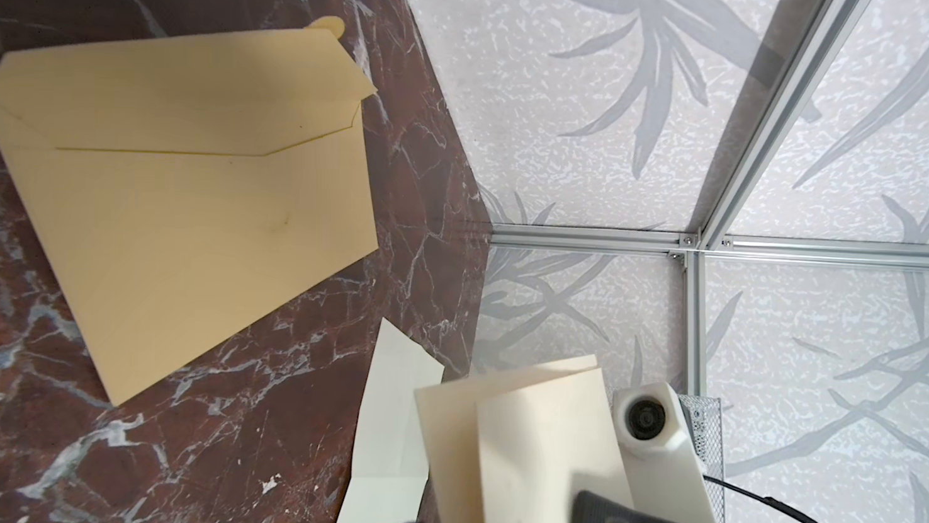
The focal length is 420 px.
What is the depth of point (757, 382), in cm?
70.4
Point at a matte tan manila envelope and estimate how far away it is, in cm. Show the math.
Pixel: (184, 151)
Endpoints: (152, 40), (271, 310)
Size in pixels = √((271 - 152)² + (310 - 40)²) = 295 px
Physical size ≈ 13.6 cm
Depth = focal length · physical size / size in pixels = 420 · 13.6 / 295 = 19.4 cm
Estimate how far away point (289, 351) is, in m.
0.276
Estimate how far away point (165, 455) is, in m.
0.198
